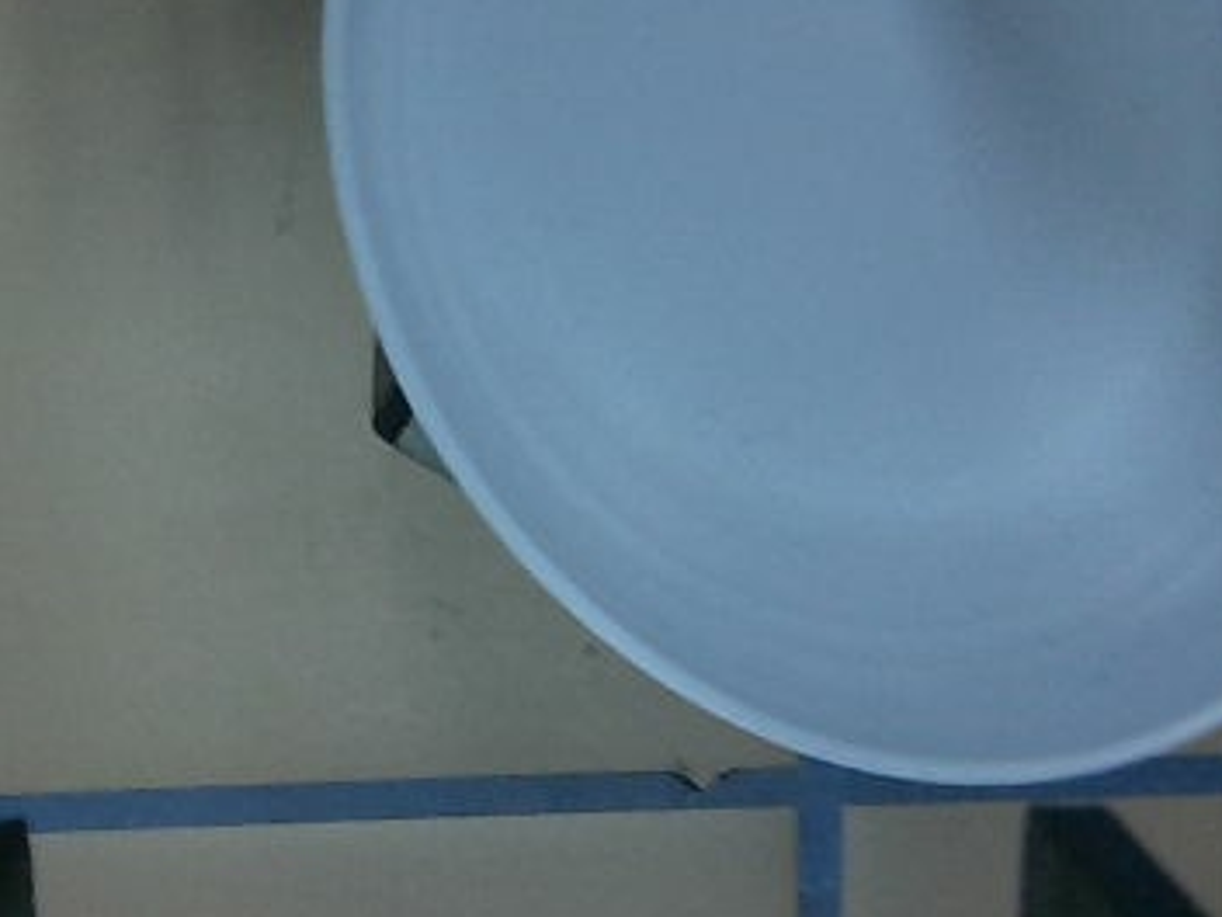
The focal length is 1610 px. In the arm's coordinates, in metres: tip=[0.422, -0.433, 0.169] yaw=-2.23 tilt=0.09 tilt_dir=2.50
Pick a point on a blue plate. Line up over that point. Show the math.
Blue plate: pixel (900, 123)
Going straight down, the gripper lands at: (455, 383)
Error right in the picture ≈ 0.080 m
Error up in the picture ≈ 0.054 m
Picture right, in the arm's axes = (cos(yaw), sin(yaw)) = (cos(-2.23), sin(-2.23)) = (-0.612, -0.790)
Picture up, in the arm's axes = (-sin(yaw), cos(yaw)) = (0.790, -0.612)
Move = error right × picture right + error up × picture up = 0.080 × (-0.612, -0.790) + 0.054 × (0.790, -0.612) = (-0.006, -0.096) m
Target = tip + move = (0.422, -0.433) + (-0.006, -0.096) = (0.416, -0.529) m
Length of the move = √((-0.006)² + (-0.096)²) = 0.096 m
Already lined up (within 0.02 m)? 0.096 ≥ 0.02, so no
